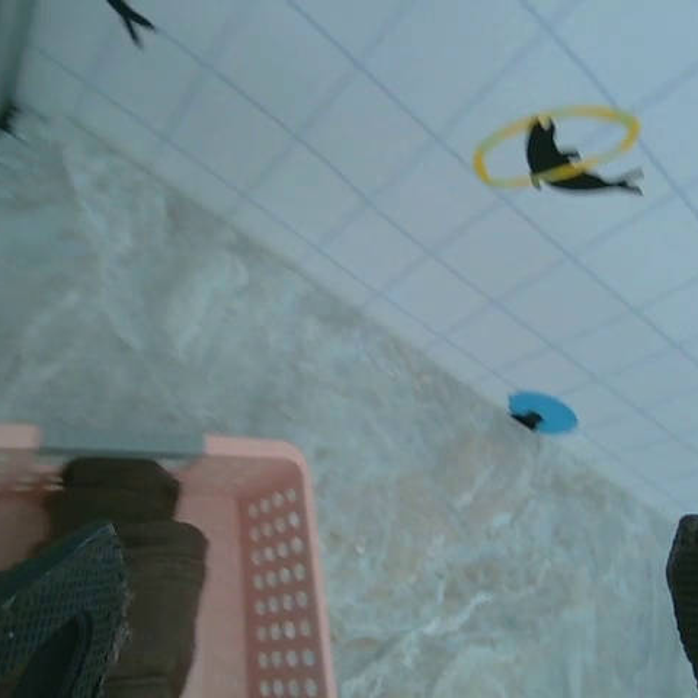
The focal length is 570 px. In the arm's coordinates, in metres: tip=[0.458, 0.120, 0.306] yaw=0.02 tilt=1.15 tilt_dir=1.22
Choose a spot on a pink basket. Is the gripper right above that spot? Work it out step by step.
Pink basket: at (263, 631)
Spot straight below the gripper: (47, 653)
Offset right in the image ≈ 0.112 m
Offset up in the image ≈ 0.015 m
Image right, in the arm's axes = (cos(yaw), sin(yaw)) = (cos(0.02), sin(0.02)) = (1.000, 0.020)
Image up, in the arm's axes = (-sin(yaw), cos(yaw)) = (-0.020, 1.000)
Move = offset right × image right + offset up × image up = 0.112 × (1.000, 0.020) + 0.015 × (-0.020, 1.000) = (0.112, 0.017) m
Target = tip + move = (0.458, 0.120) + (0.112, 0.017) = (0.570, 0.137) m
Distance to move = √(0.112² + 0.017²) = 0.113 m
Lined up (within 0.02 m)? 0.113 ≥ 0.02, so no
